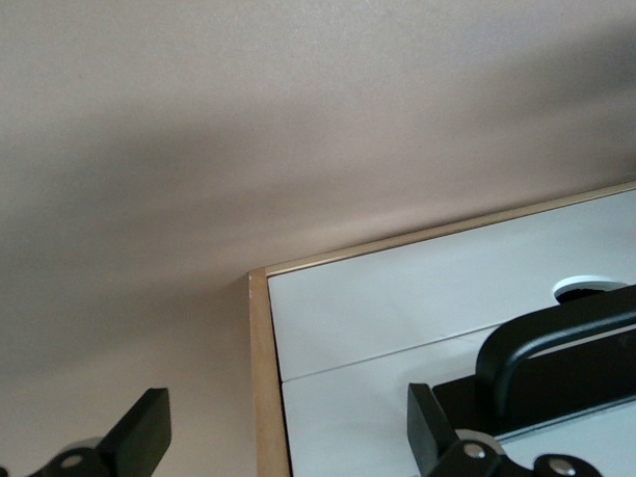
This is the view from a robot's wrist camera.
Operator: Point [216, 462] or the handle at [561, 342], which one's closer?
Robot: The handle at [561, 342]
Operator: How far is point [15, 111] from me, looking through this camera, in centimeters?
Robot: 21.3 centimeters
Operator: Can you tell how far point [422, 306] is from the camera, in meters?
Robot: 0.231 meters
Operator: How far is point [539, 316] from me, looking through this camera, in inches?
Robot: 5.8 inches
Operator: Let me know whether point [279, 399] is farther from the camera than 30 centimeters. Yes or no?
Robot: No
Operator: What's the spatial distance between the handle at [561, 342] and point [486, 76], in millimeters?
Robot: 180 millimeters
